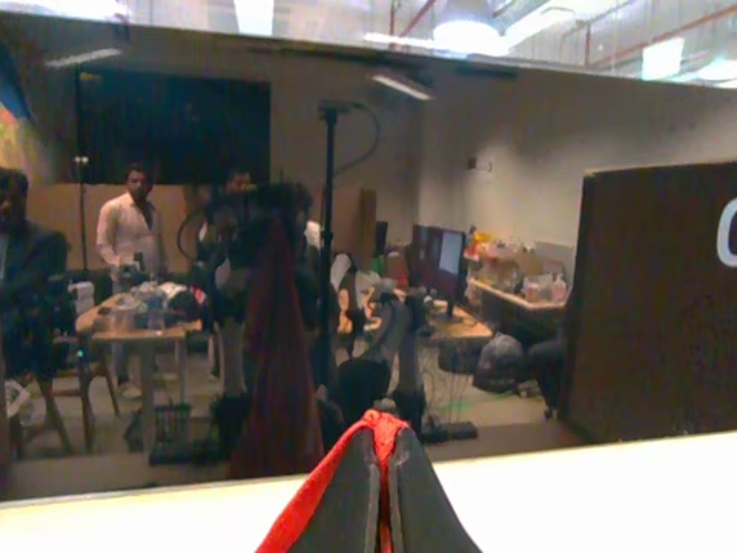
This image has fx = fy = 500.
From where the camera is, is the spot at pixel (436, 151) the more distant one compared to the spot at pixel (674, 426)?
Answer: no
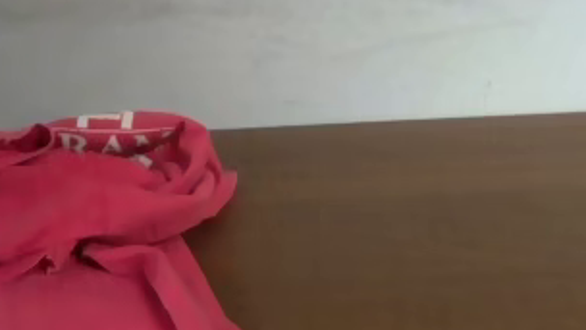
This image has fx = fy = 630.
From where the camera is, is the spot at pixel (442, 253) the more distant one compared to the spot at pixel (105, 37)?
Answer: no
